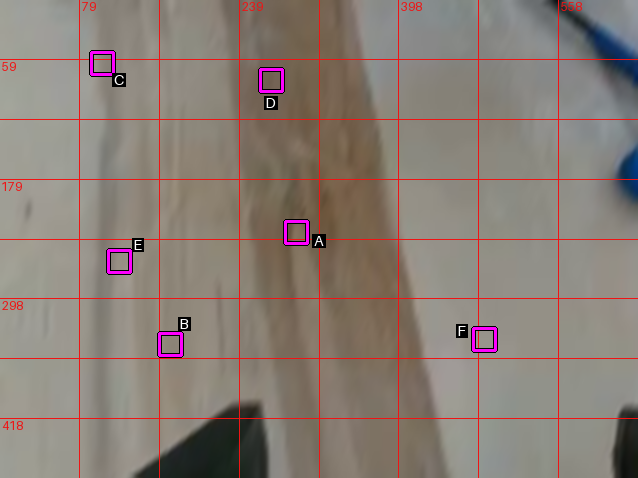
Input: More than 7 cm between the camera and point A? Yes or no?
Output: yes
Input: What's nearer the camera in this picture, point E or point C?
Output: point E
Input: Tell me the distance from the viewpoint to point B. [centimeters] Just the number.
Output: 13.9
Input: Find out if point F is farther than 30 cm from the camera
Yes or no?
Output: no
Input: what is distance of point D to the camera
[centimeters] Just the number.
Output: 18.6
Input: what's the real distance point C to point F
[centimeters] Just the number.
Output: 10.2
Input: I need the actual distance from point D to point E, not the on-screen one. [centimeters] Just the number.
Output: 6.2
